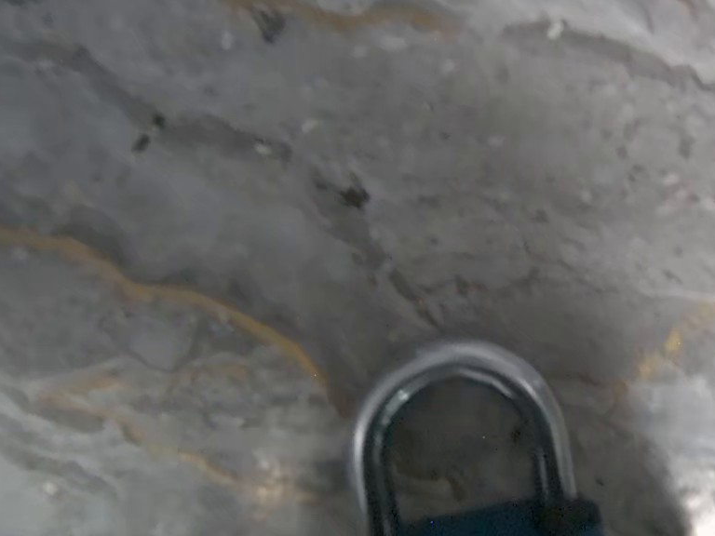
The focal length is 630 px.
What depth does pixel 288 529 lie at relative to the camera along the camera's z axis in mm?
101

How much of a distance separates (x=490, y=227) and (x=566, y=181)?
0.01 m

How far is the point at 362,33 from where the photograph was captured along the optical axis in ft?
0.29

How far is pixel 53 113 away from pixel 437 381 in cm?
6.2

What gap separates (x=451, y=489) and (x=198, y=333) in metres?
0.04

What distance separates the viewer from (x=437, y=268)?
9.1 cm

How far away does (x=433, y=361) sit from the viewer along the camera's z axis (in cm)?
9.2

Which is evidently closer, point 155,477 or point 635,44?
point 635,44

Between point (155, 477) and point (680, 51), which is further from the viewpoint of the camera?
point (155, 477)

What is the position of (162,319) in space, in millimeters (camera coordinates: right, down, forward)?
(-26, 7, 100)

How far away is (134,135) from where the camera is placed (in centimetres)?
9.7

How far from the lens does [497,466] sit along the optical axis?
93 millimetres

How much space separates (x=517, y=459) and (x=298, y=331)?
0.04m

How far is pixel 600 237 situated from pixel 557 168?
11mm

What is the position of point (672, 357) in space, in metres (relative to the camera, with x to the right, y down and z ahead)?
(0.047, 0.013, 0.086)

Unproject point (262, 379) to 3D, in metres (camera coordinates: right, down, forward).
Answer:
(-0.013, 0.016, 0.099)

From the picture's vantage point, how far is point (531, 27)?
0.276 ft

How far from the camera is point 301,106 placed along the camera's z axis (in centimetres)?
9.2

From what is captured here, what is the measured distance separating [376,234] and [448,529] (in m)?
0.04

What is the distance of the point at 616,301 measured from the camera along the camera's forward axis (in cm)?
8.7
